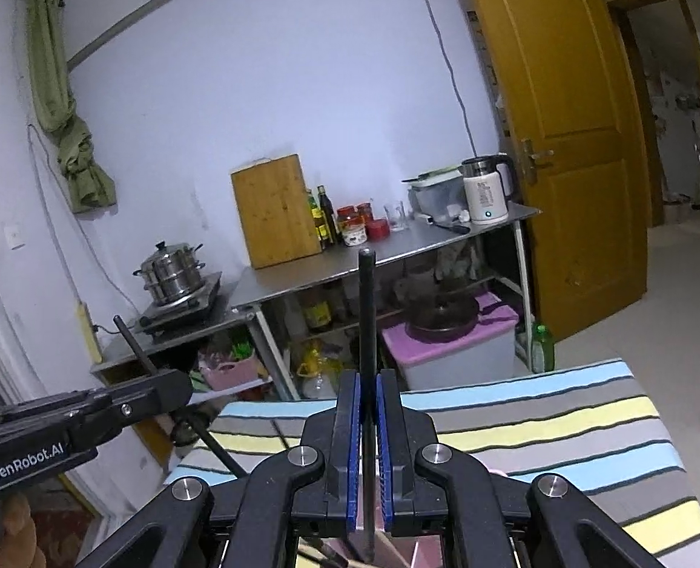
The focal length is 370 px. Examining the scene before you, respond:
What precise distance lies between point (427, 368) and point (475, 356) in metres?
0.20

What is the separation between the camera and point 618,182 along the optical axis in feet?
4.63

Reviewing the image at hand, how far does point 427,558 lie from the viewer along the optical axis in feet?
0.78

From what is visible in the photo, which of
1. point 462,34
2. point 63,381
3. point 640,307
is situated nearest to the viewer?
point 63,381

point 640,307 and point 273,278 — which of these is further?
point 640,307

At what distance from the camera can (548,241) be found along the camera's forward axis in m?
1.43

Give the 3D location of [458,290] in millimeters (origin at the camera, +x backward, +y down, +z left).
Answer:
(-1577, 29, -469)

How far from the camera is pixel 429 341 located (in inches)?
56.11

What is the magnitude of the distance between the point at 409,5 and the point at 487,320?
148.4 centimetres

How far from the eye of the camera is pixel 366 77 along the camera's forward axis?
1.47 metres

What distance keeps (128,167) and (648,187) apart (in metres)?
3.58

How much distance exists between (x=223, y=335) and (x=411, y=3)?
1.68 m

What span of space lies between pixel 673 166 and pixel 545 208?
247.4 centimetres

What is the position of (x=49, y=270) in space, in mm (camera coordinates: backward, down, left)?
(-1087, -55, 1154)

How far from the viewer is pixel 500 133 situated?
5.307ft

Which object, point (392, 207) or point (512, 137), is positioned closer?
point (512, 137)

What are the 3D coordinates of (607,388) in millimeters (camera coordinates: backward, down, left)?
(-439, 155, -380)

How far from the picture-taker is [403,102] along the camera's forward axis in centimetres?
152.4

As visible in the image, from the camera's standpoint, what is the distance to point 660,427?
325 millimetres

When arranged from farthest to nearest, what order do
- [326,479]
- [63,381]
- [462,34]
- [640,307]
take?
[640,307] > [462,34] > [63,381] > [326,479]

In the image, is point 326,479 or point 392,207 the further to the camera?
point 392,207

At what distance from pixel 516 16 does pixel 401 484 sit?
168.2 cm

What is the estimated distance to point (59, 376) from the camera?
99.9 centimetres
